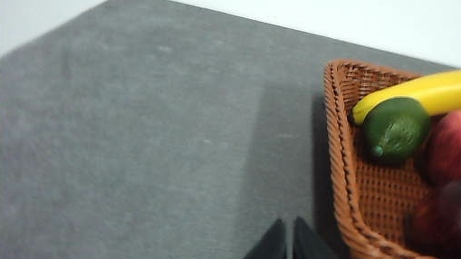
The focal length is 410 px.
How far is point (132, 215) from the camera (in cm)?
27.6
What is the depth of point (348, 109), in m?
0.443
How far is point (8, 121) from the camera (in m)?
0.328
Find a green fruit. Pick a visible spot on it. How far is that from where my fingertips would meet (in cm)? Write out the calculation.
Where the fingertips would meet: at (293, 230), depth ≈ 12.3 cm
Green fruit: at (397, 126), depth ≈ 35.6 cm
Forward = object depth - fingertip depth = 35.6 - 12.3 = 23.3 cm
Right of the fingertips ≈ 9.2 cm
Down from the fingertips ≈ -3.4 cm
Total distance = √(forward² + right² + down²) = √(23.3² + 9.2² + (-3.4)²) = 25.3 cm
